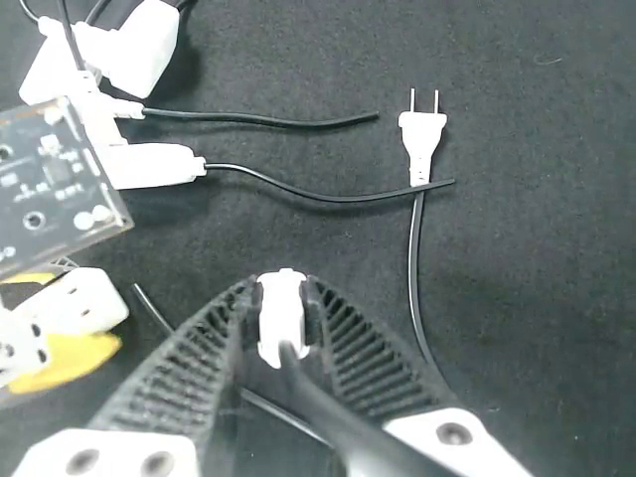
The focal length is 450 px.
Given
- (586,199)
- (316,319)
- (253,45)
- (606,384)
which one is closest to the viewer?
(316,319)

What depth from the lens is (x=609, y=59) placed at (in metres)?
0.249

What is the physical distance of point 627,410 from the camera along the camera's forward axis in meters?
0.204

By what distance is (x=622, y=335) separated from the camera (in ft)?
0.697

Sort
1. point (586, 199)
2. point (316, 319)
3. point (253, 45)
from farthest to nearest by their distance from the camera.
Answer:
point (253, 45) → point (586, 199) → point (316, 319)

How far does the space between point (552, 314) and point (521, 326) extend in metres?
0.016

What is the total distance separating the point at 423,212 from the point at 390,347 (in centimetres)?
14.4

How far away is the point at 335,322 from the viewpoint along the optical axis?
112 mm

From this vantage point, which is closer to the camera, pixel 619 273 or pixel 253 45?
pixel 619 273

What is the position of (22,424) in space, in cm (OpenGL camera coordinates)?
(-14.0, -9.3, -21.8)

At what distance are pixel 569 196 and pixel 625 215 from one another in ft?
0.092

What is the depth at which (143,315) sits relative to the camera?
228 millimetres

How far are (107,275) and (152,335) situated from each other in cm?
4.0

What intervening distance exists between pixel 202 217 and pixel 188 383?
158 mm

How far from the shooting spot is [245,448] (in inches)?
8.26

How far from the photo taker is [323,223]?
0.771 ft

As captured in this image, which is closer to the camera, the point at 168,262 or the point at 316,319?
the point at 316,319

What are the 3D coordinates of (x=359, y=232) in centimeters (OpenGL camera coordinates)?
(2.4, 0.0, -23.2)

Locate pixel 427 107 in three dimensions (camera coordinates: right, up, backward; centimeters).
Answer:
(6.3, 6.8, -24.8)

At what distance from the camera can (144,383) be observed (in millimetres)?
90

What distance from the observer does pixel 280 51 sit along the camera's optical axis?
0.864ft

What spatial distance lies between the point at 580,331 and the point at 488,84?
13.6 centimetres

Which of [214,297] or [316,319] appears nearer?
[316,319]
